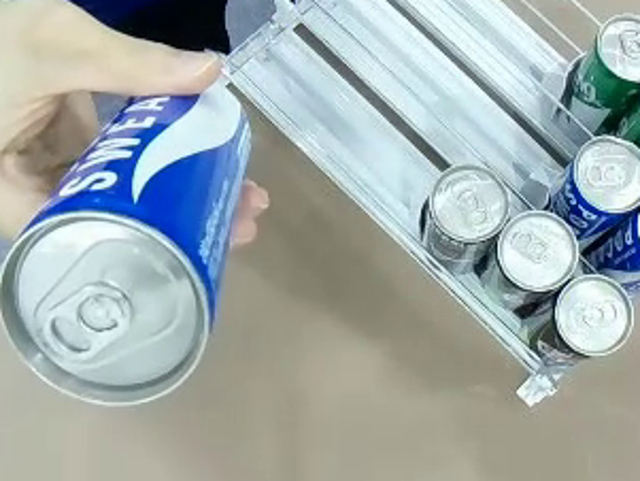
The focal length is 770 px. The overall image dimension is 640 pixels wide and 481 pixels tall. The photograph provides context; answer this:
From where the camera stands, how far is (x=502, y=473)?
0.555m

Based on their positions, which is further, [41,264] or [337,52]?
[337,52]

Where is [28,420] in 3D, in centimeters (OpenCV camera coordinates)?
(-24.3, 14.2, 58.9)

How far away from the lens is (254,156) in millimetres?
623

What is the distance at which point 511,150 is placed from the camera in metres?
0.601

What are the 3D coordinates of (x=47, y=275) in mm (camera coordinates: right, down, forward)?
(-81, 9, 219)

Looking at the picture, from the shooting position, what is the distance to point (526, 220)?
0.470 m

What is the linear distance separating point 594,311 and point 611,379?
0.464 ft

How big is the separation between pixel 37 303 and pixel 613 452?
478 mm

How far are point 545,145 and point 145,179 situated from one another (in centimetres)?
44.6

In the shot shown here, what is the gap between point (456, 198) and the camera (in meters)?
0.478

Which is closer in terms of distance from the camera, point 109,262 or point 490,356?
point 109,262

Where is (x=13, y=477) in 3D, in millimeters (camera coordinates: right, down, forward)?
(-258, 189, 580)

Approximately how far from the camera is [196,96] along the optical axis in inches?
10.97

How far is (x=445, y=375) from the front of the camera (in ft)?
1.884

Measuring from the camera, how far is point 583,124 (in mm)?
556

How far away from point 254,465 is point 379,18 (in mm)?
379

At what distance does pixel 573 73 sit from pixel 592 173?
0.114 m

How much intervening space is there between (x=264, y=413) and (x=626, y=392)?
0.933ft

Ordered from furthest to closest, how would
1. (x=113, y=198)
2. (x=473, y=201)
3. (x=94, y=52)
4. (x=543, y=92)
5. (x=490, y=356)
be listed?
(x=543, y=92)
(x=490, y=356)
(x=473, y=201)
(x=94, y=52)
(x=113, y=198)

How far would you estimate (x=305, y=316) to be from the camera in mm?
592

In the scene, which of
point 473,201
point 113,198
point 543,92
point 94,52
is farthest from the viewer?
point 543,92
